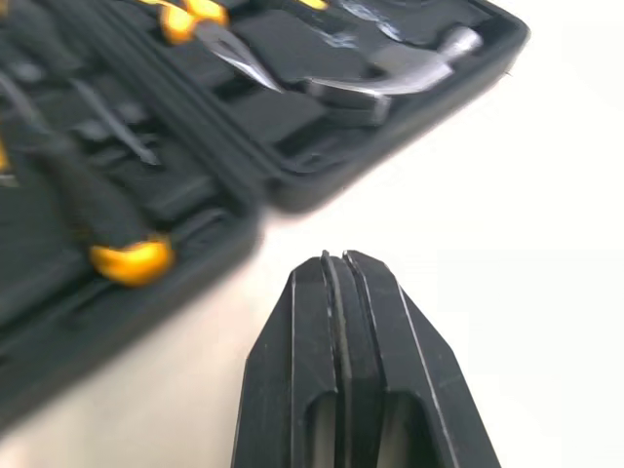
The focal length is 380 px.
Compare the depth of the surface at column 434, row 153 and the surface at column 314, row 331; which is closer to the camera?
=> the surface at column 314, row 331
How far into the scene is the surface at column 60, row 313, counting from the camera?
=> about 13.8 cm
How much extra distance from the camera does the surface at column 416, row 28 have compared with the surface at column 307, row 288?
=> about 16.2 cm
Are the camera and the surface at column 299, row 363 separated by more than 3 cm? Write 1 for yes and 0 for no.
=> 1
How far is the surface at column 212, row 63 from where the picture was taken?
=> about 20.3 cm
